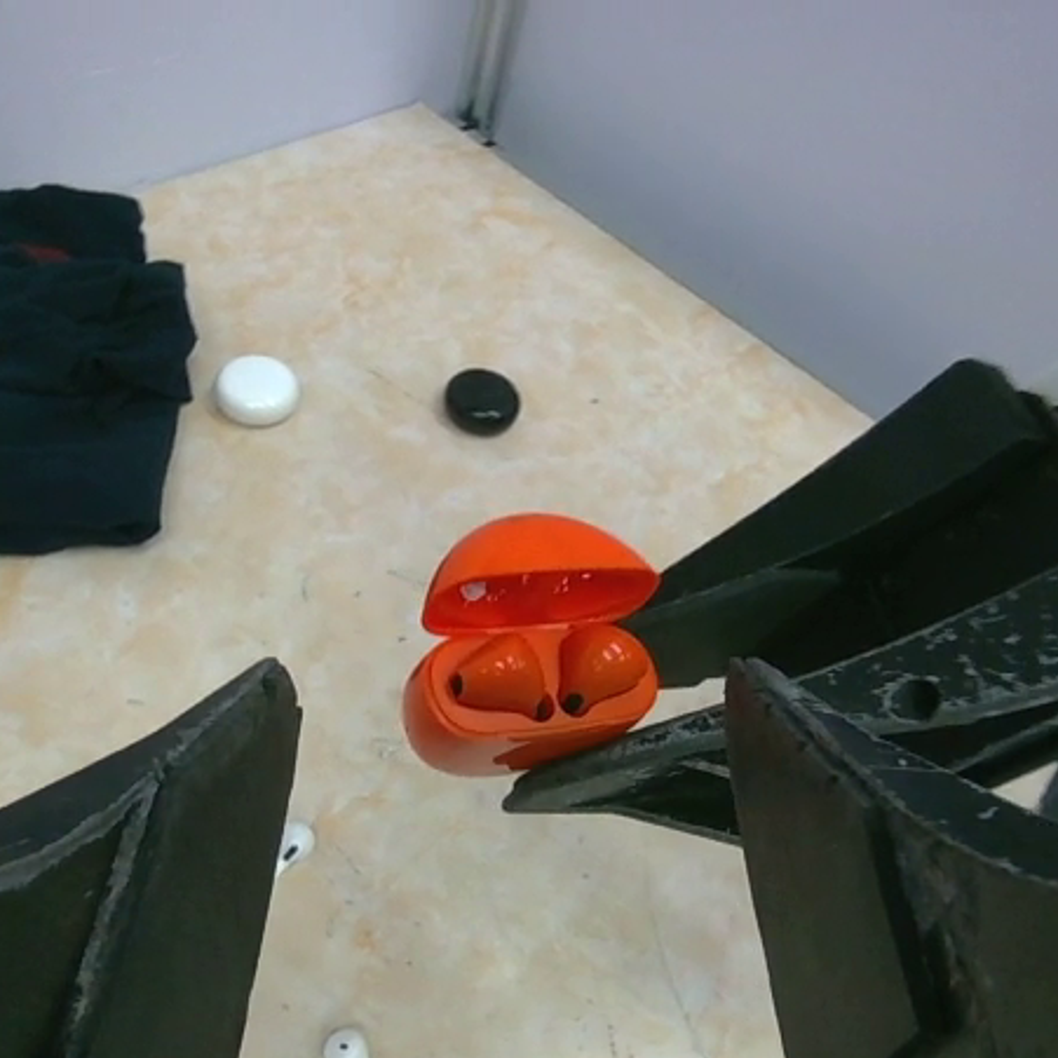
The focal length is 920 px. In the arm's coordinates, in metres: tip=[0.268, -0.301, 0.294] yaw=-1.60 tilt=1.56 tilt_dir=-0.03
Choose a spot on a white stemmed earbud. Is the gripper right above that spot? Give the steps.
White stemmed earbud: pixel (346, 1054)
Going straight down, the gripper lands at: (499, 720)
Gap right in the image ≈ -0.014 m
Gap up in the image ≈ -0.001 m
Image right, in the arm's axes = (cos(yaw), sin(yaw)) = (cos(-1.60), sin(-1.60)) = (-0.029, -1.000)
Image up, in the arm's axes = (-sin(yaw), cos(yaw)) = (1.000, -0.029)
Move = gap right * image right + gap up * image up = -0.014 * (-0.029, -1.000) + (-0.001) * (1.000, -0.029) = (-0.001, 0.014) m
New position = tip + move = (0.268, -0.301) + (-0.001, 0.014) = (0.267, -0.287) m
Distance to move = sqrt((-0.001)^2 + 0.014^2) = 0.014 m
Lined up (within 0.02 m)? 0.014 < 0.02, so yes
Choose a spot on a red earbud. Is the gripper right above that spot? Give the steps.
Red earbud: pixel (601, 662)
Going straight down, the gripper lands at: (499, 720)
Gap right in the image ≈ 0.019 m
Gap up in the image ≈ 0.013 m
Image right, in the arm's axes = (cos(yaw), sin(yaw)) = (cos(-1.60), sin(-1.60)) = (-0.029, -1.000)
Image up, in the arm's axes = (-sin(yaw), cos(yaw)) = (1.000, -0.029)
Move = gap right * image right + gap up * image up = 0.019 * (-0.029, -1.000) + 0.013 * (1.000, -0.029) = (0.012, -0.019) m
New position = tip + move = (0.268, -0.301) + (0.012, -0.019) = (0.280, -0.320) m
Distance to move = sqrt(0.012^2 + (-0.019)^2) = 0.022 m
Lined up (within 0.02 m)? 0.022 >= 0.02, so no
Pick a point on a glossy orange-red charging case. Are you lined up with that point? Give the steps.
Glossy orange-red charging case: pixel (538, 575)
Going straight down, the gripper lands at: (499, 720)
Gap right in the image ≈ 0.003 m
Gap up in the image ≈ 0.020 m
Image right, in the arm's axes = (cos(yaw), sin(yaw)) = (cos(-1.60), sin(-1.60)) = (-0.029, -1.000)
Image up, in the arm's axes = (-sin(yaw), cos(yaw)) = (1.000, -0.029)
Move = gap right * image right + gap up * image up = 0.003 * (-0.029, -1.000) + 0.020 * (1.000, -0.029) = (0.020, -0.004) m
New position = tip + move = (0.268, -0.301) + (0.020, -0.004) = (0.288, -0.305) m
Distance to move = sqrt(0.020^2 + (-0.004)^2) = 0.02040 m
Lined up (within 0.02 m)? 0.02040 >= 0.02, so no
